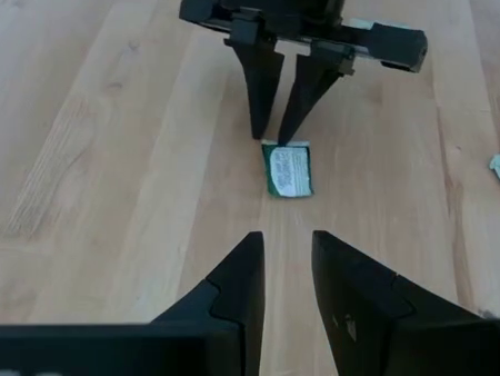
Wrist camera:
- The green-and-white Stevia sachet @ 287,159 width (millimeters)?
= 34
- For this image, determine the depth of the green-and-white Stevia sachet @ 287,159. Answer in millimeters.
= 281
